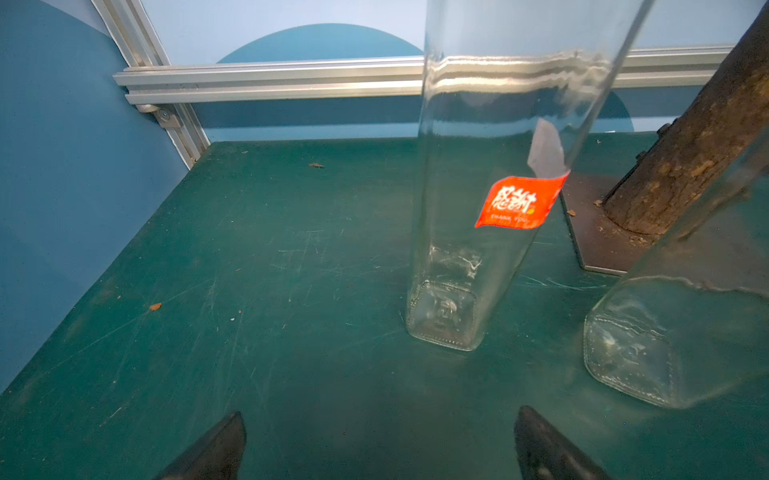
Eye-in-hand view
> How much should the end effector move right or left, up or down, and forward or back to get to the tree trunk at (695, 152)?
right: 22.0 centimeters; up: 6.7 centimeters; forward: 13.7 centimeters
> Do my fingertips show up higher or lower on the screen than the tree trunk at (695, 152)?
lower
